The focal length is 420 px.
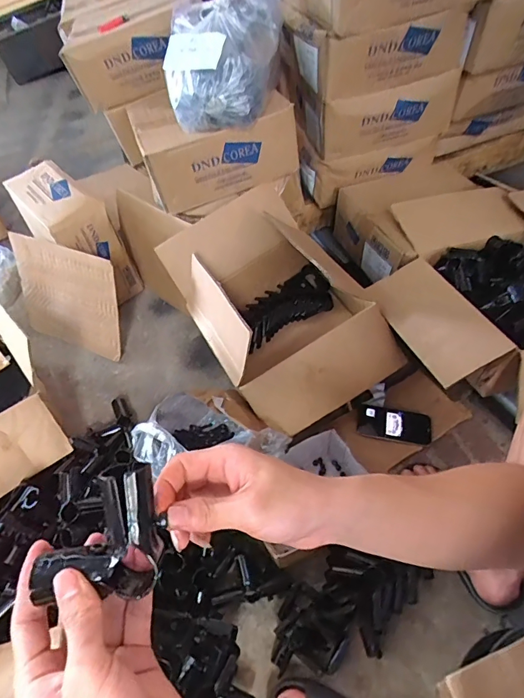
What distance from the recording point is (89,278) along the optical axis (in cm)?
95.1

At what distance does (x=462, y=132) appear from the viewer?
1009mm

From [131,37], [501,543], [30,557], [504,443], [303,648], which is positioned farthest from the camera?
[131,37]

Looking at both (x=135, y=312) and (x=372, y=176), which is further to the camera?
(x=135, y=312)

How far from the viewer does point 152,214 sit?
3.353ft

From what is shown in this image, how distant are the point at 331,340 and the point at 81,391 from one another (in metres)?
0.621

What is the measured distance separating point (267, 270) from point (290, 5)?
0.608m

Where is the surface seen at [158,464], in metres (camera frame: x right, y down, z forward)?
(-0.182, 0.202, 0.736)

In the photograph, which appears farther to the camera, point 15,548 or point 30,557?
point 15,548

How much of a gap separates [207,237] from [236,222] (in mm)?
77

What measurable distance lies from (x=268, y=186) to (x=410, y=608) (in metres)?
0.867

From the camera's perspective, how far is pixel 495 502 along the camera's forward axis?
1.158 ft

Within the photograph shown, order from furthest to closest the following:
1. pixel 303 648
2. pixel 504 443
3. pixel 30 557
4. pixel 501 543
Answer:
1. pixel 504 443
2. pixel 303 648
3. pixel 501 543
4. pixel 30 557

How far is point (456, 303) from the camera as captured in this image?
30.80 inches

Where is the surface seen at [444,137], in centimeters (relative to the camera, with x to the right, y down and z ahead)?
(43.1, -50.1, 99.2)

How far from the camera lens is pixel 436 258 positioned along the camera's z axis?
0.832m

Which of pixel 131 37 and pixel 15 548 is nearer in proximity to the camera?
pixel 15 548

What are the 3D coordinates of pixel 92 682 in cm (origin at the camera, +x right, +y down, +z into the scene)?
(-8.9, 17.6, 22.1)

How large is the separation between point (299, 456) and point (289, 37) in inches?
36.27

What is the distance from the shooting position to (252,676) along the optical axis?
627 mm

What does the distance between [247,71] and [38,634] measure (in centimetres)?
88.5

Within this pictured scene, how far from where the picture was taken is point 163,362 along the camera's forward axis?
1033 mm

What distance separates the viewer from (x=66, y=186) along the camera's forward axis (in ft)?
3.360
